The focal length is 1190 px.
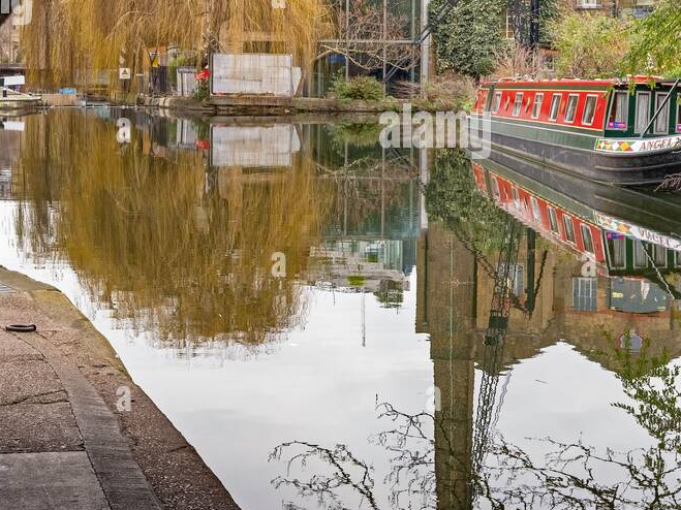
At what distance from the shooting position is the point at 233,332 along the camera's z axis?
968 centimetres

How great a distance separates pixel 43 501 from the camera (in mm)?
4850

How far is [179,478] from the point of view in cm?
579

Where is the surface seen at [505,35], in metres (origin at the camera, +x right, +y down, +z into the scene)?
(5.80, -7.72, 41.11)

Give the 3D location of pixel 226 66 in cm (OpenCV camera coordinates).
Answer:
(-401, -667, 4205)

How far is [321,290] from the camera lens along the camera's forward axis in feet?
38.2

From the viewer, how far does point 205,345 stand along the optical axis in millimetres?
9259

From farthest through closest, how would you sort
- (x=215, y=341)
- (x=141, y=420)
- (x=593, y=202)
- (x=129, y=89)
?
(x=129, y=89)
(x=593, y=202)
(x=215, y=341)
(x=141, y=420)

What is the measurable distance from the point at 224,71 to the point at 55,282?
31.4 metres

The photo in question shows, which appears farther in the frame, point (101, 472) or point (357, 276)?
point (357, 276)

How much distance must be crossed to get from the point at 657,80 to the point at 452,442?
1513cm

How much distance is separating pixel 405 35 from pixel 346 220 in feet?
91.5

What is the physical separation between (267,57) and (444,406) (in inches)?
1375

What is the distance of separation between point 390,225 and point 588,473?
9.84 metres

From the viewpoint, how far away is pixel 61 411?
616 centimetres

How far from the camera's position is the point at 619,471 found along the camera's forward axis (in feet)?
21.9

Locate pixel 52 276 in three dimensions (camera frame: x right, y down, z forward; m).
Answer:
(-2.75, 0.19, 11.65)

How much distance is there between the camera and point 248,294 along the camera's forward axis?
1119cm

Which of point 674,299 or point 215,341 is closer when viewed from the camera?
point 215,341

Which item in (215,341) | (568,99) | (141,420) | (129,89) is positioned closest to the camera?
(141,420)

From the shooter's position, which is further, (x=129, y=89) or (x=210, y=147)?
(x=129, y=89)

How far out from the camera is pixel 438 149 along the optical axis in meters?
32.4

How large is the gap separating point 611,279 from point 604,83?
9.38 meters
